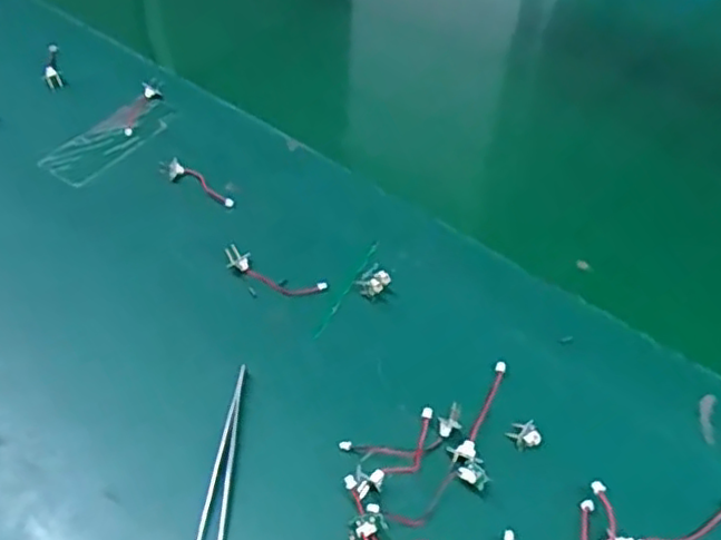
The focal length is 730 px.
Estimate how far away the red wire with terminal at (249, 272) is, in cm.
41.3
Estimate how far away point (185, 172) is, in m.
0.466
